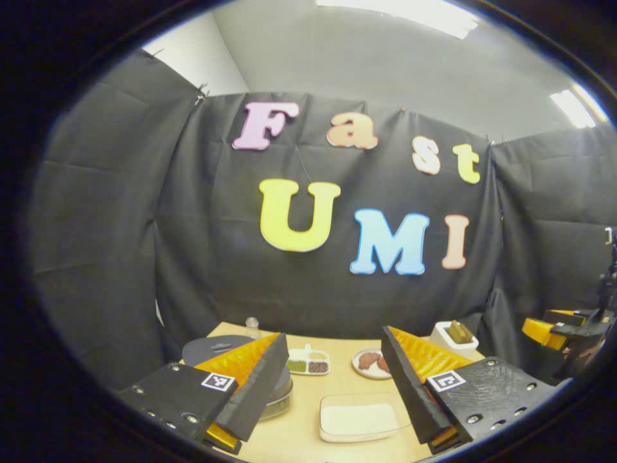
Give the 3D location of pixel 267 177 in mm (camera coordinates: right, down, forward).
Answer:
(-176, -255, 831)

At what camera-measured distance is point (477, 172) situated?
0.80 metres

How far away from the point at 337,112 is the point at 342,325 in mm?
1126

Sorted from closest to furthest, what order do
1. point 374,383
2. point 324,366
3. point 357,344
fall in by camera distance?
point 374,383 → point 324,366 → point 357,344

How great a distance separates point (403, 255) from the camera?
819 mm

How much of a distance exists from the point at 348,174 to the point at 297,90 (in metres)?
0.62

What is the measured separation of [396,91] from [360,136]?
0.44m

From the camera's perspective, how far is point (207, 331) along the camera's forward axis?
2.764ft

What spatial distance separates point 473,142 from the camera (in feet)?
2.62

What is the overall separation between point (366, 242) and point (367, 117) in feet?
2.21

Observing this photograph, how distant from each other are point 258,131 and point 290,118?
0.17 meters

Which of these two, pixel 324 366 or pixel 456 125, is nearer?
pixel 324 366

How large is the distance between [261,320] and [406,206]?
0.87 m

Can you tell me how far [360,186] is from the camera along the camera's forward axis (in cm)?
82.2

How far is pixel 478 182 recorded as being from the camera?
79.9cm

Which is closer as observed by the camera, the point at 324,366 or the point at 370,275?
the point at 324,366

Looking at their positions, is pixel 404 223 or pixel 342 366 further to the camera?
pixel 404 223

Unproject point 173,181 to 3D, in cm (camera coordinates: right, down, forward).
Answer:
(-68.6, -28.5, 84.0)

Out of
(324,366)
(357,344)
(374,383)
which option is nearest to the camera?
(374,383)

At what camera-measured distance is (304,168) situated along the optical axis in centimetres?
82.7

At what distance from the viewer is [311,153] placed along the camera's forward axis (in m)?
0.83

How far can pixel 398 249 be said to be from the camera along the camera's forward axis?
82.1 centimetres

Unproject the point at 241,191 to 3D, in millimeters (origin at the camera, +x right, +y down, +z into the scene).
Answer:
(-290, -194, 834)
